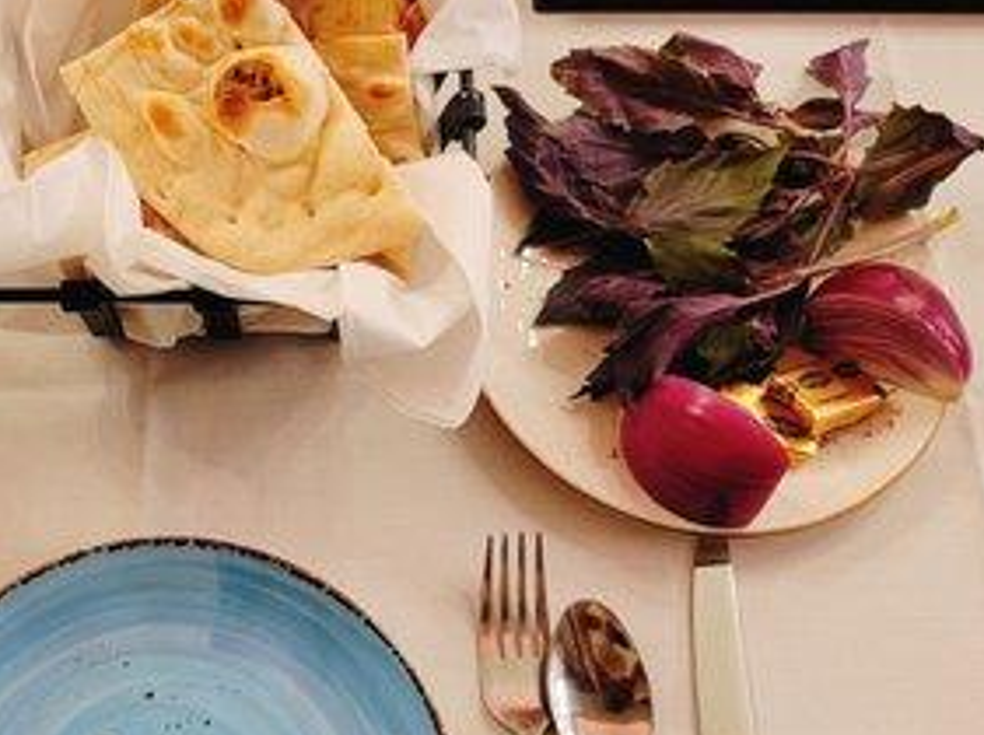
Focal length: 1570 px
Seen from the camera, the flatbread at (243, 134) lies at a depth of 51.4 centimetres.
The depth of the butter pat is 56.3 centimetres.
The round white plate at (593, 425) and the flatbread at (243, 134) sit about 16.9 centimetres from each other.
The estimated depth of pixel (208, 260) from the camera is 50.6 centimetres.
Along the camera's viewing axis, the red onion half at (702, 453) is 53.0 centimetres out.
